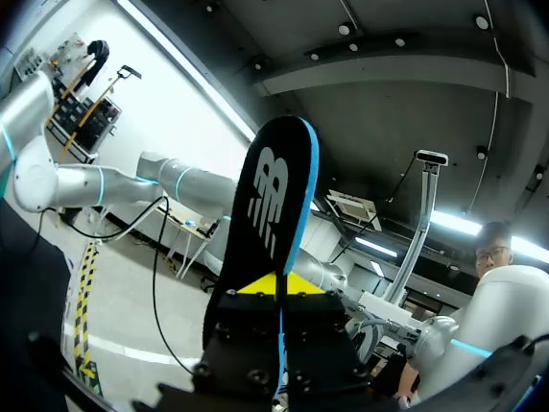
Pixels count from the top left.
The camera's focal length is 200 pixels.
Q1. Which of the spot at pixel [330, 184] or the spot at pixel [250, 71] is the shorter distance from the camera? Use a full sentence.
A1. Of the spot at pixel [250, 71] and the spot at pixel [330, 184], the one nearer the lens is the spot at pixel [250, 71].

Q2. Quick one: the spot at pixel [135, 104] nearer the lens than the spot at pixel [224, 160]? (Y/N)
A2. Y.

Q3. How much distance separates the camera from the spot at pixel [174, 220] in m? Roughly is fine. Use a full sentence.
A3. The distance from the camera to the spot at pixel [174, 220] is 2.5 meters.

